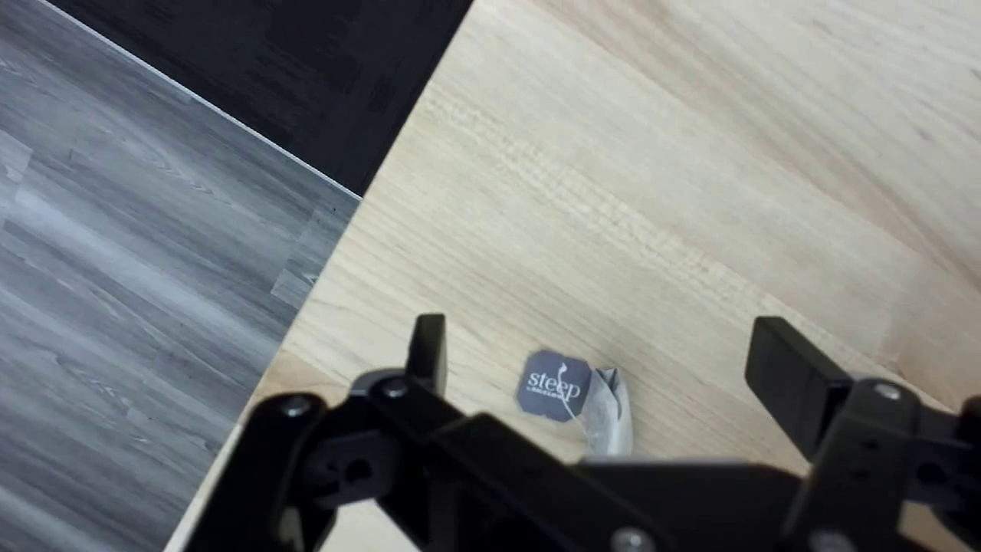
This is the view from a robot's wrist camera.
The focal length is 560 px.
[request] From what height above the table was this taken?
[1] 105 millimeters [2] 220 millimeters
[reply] 2
